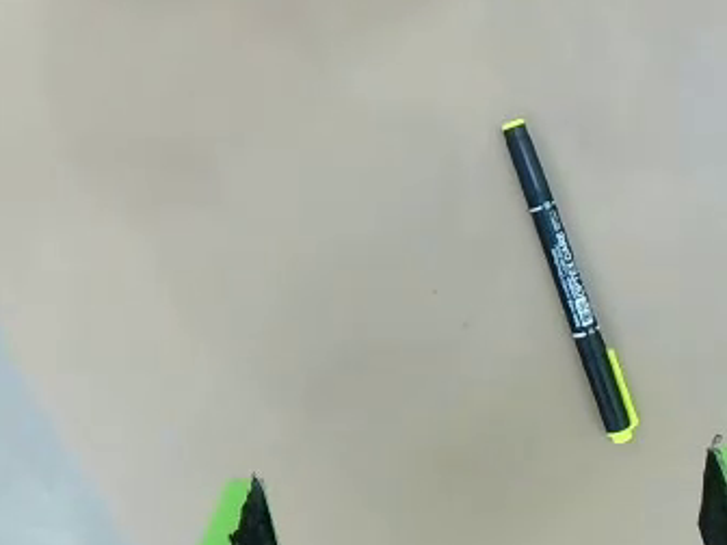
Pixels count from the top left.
Prompt: what is distance of point column 483, row 187 to the camera
Answer in inches. Answer in JSON.
Response: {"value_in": 12.0}

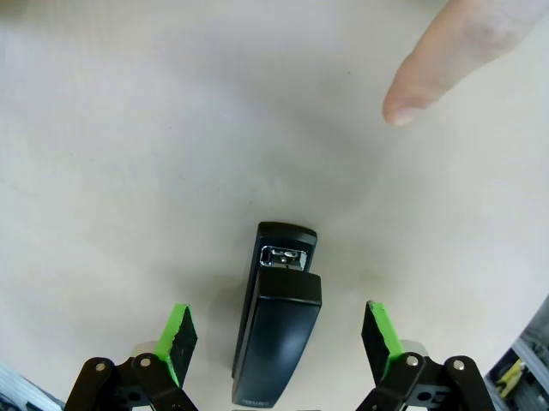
Prompt: what is distance of point column 436, row 235 to the camera
Answer in inches. Answer in JSON.
Response: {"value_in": 6.1}

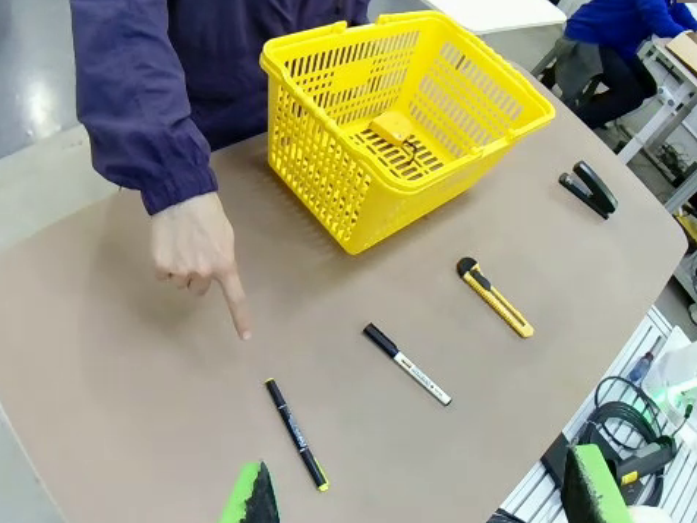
Prompt: what is distance of point column 63, row 270 to the camera
Answer in inches. Answer in JSON.
Response: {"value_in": 22.0}

